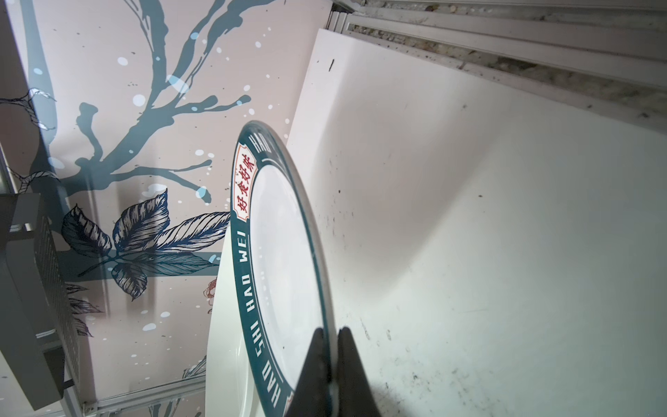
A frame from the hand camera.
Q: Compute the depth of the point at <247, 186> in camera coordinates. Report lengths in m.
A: ~0.183 meters.
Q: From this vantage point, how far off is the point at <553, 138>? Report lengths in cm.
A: ~12.1 centimeters.
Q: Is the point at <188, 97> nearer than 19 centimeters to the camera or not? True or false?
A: False.
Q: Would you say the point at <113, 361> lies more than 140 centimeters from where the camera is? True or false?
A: False.
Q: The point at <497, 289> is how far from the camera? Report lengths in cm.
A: ~13.7 centimeters.
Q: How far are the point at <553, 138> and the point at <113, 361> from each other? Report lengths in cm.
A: ~106.4 centimeters.
